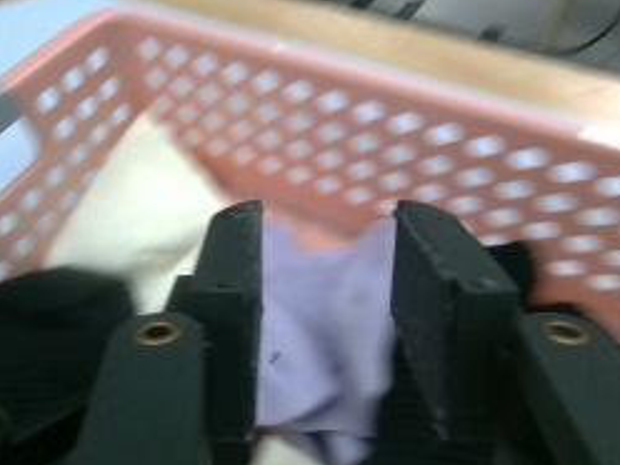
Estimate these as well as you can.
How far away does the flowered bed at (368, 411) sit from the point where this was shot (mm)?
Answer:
flowered bed not visible
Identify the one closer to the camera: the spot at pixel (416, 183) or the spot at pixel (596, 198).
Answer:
spot at pixel (596, 198)
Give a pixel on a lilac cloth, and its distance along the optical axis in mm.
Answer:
(326, 321), 200 mm
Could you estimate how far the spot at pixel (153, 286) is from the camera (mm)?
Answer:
232
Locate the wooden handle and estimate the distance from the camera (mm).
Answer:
not in frame
